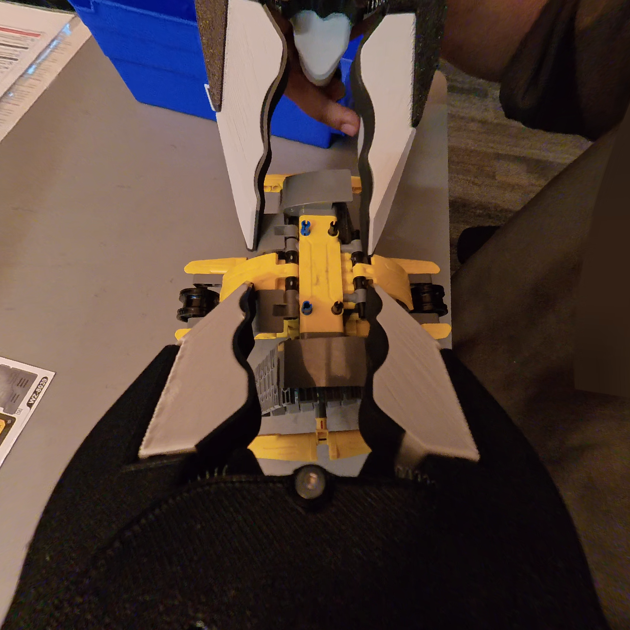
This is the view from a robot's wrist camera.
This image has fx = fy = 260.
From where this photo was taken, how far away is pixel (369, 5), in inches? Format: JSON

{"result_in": 4.5}

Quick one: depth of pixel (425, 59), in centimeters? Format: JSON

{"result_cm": 11.7}

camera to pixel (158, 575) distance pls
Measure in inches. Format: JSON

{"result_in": 1.6}

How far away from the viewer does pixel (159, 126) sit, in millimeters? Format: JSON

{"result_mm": 341}

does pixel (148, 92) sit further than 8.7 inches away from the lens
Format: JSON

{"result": true}

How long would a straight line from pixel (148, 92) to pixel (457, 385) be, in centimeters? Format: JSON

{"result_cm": 46.6}

